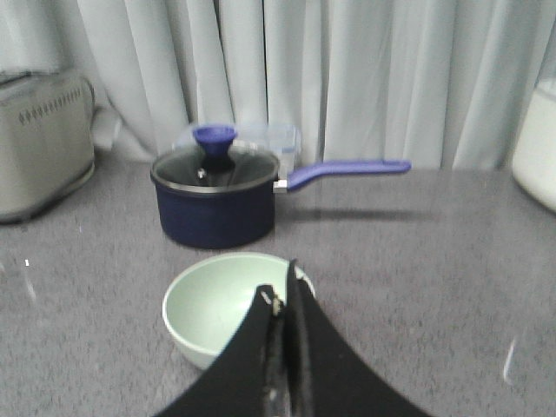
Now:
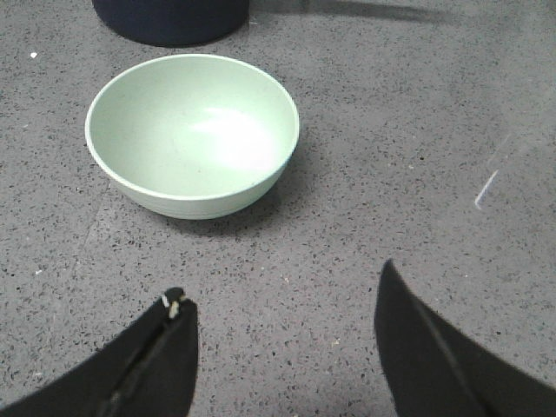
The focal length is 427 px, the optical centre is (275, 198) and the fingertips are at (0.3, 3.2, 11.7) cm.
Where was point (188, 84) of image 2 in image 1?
[233, 275]
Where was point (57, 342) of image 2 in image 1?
out of view
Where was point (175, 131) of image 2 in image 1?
[221, 311]
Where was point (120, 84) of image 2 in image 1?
[186, 278]
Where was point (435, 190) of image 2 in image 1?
[434, 349]
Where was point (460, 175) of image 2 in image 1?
[453, 336]
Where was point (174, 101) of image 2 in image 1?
[222, 288]
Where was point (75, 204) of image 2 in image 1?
[145, 372]
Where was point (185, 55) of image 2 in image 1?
[231, 254]
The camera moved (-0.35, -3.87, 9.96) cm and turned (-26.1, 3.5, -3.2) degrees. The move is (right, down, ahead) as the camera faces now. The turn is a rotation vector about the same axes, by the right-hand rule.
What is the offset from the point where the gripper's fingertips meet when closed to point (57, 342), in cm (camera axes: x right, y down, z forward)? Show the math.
Match in image 1: out of view, so can't triangulate
Depth ~ 23.8 cm
Right of the camera ~ -12.0 cm
Down from the camera ~ 8.0 cm
Offset = (right, down, depth) - fingertips = (-12.0, 8.0, 23.8) - (0.3, 3.2, 11.7) = (-12.3, 4.8, 12.1) cm
Between the fingers? no
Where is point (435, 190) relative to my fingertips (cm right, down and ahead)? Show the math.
Match in image 1: (434, 349)
Lens distortion: small
With the camera's turn undone = (434, 349) rotated by (26.1, -3.5, 3.2) degrees = (394, 155)
Parallax in x = 394 - 435 = -41 px
Pixels from centre = 394 - 275 = 119 px
Depth = (focal length * move right - pixels from centre * move ahead) / parallax = (427 * (-0.35) - 119 * 9.96) / (-41) = (-149.45 - 1185.24) / (-41) = -1334.69 / (-41) = 32.6 cm
Right of the camera = (x - centre x) * depth / focal length = (435 - 275) * 32.6 / 427 = 12.2 cm
Down from the camera = (y - centre y) * depth / focal length = (190 - 198) * 32.6 / 427 = -0.6 cm
Offset = (right, down, depth) - fingertips = (12.2, -0.6, 32.6) - (0.3, 3.2, 11.7) = (11.9, -3.8, 20.9) cm
Between the fingers? no
